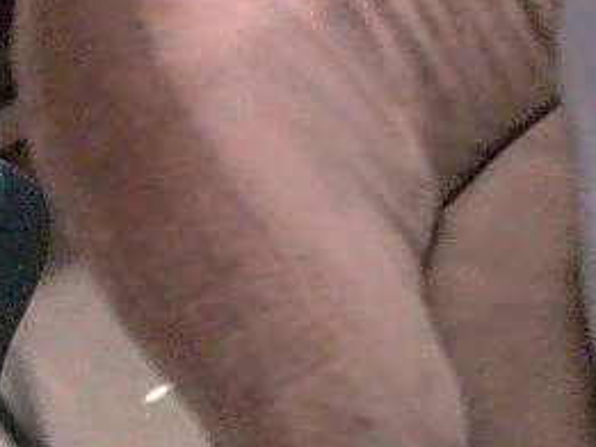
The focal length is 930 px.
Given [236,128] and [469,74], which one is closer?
[236,128]

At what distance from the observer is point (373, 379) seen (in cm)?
48.7

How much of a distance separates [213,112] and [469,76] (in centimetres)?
29.0

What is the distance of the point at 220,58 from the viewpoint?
1.761 feet

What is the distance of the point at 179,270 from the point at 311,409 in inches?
3.70

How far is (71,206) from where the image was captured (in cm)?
49.7

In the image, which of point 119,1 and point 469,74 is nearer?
point 119,1

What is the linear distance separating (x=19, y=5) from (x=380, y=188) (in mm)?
266

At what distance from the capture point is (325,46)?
2.077 feet

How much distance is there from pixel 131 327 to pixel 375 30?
1.008 ft

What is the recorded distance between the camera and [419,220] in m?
0.696

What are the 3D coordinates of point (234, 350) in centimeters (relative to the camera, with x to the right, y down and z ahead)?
(-3.2, 6.1, 45.9)

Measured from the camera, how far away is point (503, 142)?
2.571ft

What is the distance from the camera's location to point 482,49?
2.396ft

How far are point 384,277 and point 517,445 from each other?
5.60 inches

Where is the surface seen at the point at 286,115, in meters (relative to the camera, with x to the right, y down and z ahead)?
(-0.008, -0.065, 0.555)

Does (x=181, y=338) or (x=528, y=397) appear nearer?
(x=181, y=338)

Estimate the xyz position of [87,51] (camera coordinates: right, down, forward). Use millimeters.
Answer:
(-121, -99, 522)

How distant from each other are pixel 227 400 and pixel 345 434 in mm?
64

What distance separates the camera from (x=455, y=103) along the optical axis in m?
0.726

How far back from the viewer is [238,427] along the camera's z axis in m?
0.464
